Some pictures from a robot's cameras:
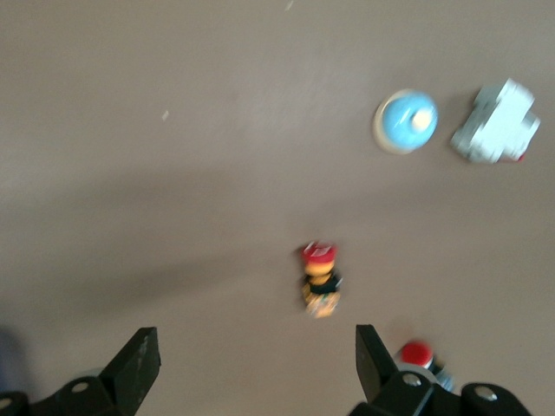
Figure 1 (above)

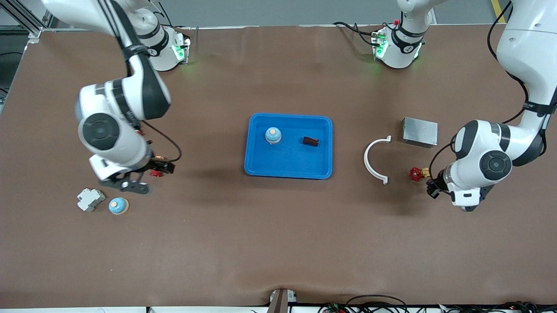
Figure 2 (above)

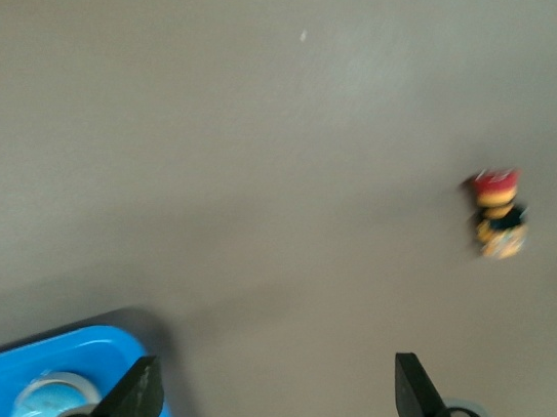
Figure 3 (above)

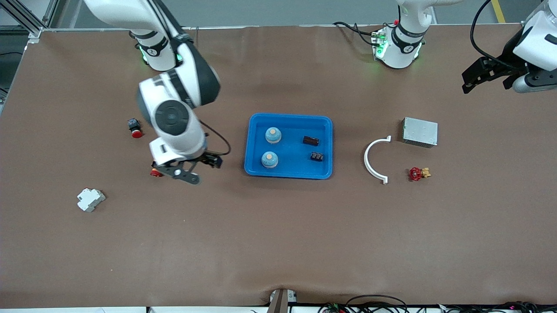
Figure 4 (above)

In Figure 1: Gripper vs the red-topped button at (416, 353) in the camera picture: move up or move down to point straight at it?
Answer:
down
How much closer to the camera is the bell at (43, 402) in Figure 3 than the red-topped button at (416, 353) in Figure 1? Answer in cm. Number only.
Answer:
10.0
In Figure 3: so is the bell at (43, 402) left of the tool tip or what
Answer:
Yep
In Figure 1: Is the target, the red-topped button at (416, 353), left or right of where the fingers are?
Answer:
right
